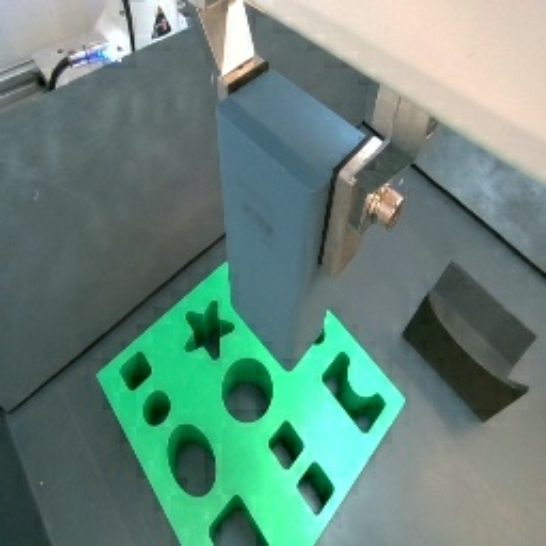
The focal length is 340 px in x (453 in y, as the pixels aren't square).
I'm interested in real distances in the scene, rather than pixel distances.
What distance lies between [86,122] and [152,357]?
8.13 inches

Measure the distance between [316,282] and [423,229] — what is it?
445mm

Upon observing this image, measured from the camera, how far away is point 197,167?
45.2cm

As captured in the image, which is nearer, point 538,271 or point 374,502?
point 374,502

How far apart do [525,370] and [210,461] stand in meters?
0.405

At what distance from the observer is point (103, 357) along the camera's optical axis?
399 millimetres

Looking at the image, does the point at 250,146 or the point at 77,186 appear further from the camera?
the point at 77,186

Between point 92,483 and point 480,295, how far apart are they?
0.491 m

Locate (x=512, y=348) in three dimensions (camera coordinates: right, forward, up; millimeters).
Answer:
(315, 423, -70)

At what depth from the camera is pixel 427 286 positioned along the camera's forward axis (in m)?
0.476

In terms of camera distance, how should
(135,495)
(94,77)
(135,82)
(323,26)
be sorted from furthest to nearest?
(135,82) → (94,77) → (135,495) → (323,26)

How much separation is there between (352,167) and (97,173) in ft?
1.176

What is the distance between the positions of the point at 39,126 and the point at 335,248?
13.85 inches

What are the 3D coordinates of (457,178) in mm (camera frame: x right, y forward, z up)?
(332, 577, 127)

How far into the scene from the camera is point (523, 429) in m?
0.392

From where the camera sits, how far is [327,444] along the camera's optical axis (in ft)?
1.059

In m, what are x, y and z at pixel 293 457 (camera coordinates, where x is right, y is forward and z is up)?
(0.029, 0.360, -0.148)

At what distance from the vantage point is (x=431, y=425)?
38.7cm

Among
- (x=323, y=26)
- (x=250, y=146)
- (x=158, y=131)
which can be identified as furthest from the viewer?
(x=158, y=131)

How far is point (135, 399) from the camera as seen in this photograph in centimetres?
32.9

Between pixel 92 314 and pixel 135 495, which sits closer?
pixel 135 495

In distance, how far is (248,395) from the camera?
1.271 ft

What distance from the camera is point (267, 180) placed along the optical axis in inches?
4.69
